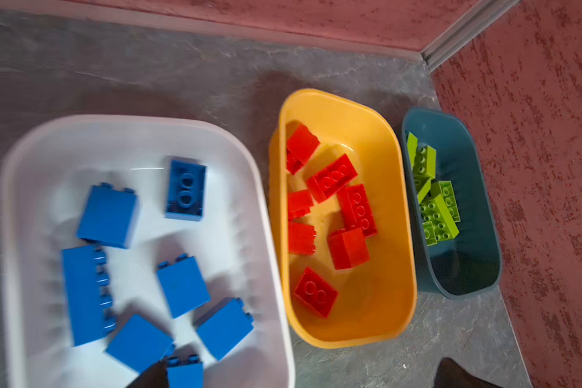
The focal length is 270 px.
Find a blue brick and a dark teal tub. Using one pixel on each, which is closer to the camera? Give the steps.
Blue brick: pixel (105, 227), depth ≈ 20.6 cm
Dark teal tub: pixel (459, 268), depth ≈ 43.4 cm
Compare the depths: 20.6 < 43.4
Closer to the camera: blue brick
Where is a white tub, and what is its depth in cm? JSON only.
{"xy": [76, 152], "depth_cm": 20.7}
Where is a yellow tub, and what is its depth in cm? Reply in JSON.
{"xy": [373, 308], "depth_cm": 32.8}
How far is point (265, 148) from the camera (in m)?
0.32
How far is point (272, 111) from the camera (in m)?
0.34
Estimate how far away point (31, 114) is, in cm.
22.6
